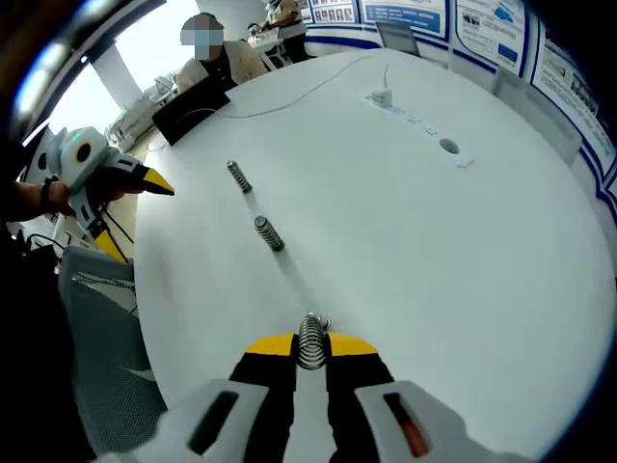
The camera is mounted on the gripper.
So how far away from us is the spot at (176, 362) in this picture? Roughly is fine.
186 mm
So how far away from us is the spot at (379, 215) in this picture? Roughly is fine.
232 mm
So how far away from us is the spot at (174, 176) in this picture? Roughly is fine.
357 mm
So how far away from us is the spot at (228, 362) in this picture? Roughly is fine.
183 mm
So how far away from us is the spot at (213, 233) in this picture? Roughly is fine.
261 mm
